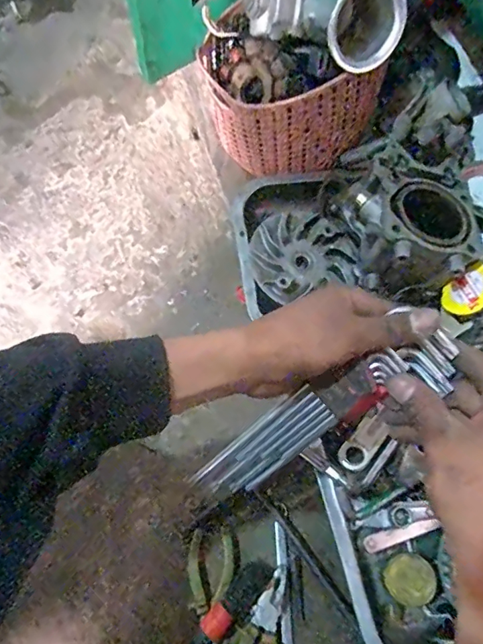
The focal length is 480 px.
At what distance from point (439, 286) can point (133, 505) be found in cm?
40.7

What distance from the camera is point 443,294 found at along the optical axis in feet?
1.571

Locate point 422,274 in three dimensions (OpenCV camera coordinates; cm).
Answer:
(17.0, -4.4, 46.0)

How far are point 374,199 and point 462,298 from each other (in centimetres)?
12.5

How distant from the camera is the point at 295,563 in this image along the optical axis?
0.513 metres

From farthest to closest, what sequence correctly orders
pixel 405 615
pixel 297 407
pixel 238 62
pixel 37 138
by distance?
pixel 37 138 > pixel 238 62 > pixel 405 615 > pixel 297 407

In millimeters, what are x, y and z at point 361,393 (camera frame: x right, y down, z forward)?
(79, 47, 318)

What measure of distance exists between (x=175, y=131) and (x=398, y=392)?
0.574 meters

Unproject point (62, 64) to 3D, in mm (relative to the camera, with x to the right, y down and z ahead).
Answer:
(-280, -400, 764)

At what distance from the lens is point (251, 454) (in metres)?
0.361

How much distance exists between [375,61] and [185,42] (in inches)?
7.51

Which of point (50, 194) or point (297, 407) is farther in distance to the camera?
point (50, 194)

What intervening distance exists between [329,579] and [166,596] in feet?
0.579

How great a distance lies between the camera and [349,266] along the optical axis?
19.14 inches

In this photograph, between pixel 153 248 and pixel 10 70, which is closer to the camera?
pixel 153 248

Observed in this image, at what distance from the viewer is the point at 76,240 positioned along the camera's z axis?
666mm

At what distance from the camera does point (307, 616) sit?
1.634ft

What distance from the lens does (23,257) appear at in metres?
0.651

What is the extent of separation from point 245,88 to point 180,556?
1.633 ft

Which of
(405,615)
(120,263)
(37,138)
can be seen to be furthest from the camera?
(37,138)

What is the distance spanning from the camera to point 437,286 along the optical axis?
0.481 metres

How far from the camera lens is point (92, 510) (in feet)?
1.764

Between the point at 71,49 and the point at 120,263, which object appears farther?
the point at 71,49
